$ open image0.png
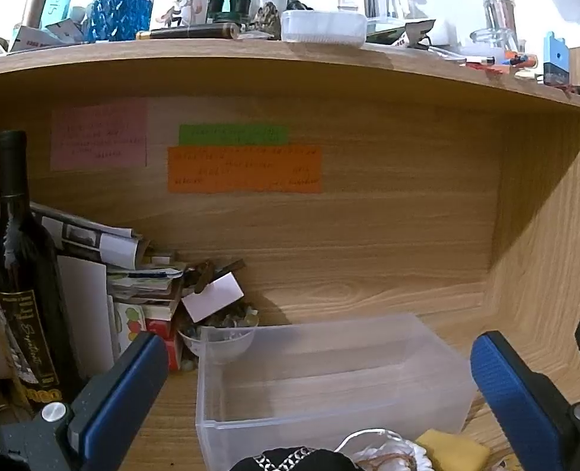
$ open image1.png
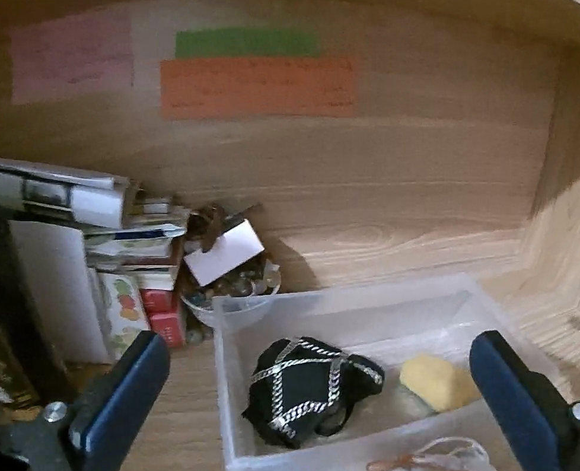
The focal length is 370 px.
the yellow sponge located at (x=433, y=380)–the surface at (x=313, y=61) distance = 32.5 cm
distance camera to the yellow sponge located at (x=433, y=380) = 27.4 cm
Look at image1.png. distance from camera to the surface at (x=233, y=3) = 30.0 cm
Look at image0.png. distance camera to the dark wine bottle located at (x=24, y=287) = 24.1 cm
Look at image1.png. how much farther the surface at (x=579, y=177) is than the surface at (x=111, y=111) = 5.6 cm
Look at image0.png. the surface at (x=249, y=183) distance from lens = 48.2 cm
